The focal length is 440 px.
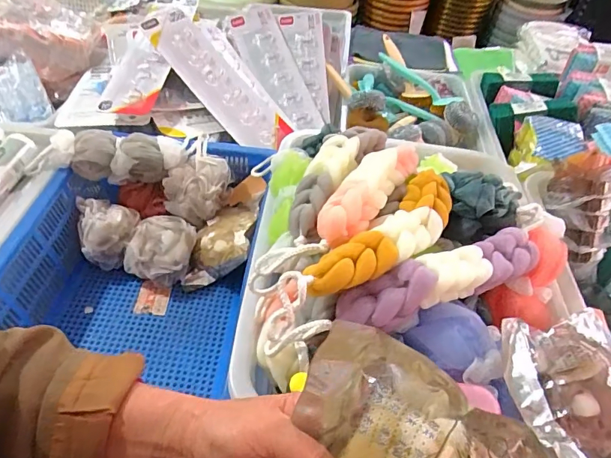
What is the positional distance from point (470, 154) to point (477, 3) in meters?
1.703

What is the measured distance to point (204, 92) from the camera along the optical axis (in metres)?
0.870

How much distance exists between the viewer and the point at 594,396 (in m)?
0.426

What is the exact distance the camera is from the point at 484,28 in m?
2.156

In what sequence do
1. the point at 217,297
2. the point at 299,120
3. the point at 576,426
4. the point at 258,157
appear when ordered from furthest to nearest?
the point at 299,120, the point at 258,157, the point at 217,297, the point at 576,426

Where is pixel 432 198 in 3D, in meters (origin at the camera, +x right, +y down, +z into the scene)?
(0.155, -0.037, 0.547)

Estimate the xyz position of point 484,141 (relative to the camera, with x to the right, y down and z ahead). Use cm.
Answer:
(39.0, -19.1, 98.0)

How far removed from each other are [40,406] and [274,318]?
219 mm

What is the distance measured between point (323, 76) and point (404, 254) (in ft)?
2.107

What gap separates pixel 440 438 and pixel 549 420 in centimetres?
24.5

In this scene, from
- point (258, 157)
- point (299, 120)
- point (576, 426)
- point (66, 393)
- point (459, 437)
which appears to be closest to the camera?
point (459, 437)

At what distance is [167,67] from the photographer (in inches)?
34.07

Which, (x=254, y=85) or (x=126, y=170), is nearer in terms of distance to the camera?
(x=126, y=170)

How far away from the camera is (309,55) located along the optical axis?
3.385 ft

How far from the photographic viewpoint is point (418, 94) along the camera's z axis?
109.7cm

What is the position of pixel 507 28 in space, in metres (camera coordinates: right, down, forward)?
(0.949, -0.947, 2.137)

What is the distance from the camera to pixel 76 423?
0.298 metres

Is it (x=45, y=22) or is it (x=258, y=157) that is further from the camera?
(x=45, y=22)

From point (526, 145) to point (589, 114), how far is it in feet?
0.584

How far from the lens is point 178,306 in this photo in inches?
27.52

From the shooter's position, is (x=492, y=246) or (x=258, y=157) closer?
(x=492, y=246)

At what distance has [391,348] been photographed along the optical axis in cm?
27.8

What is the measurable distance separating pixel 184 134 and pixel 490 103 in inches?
27.40
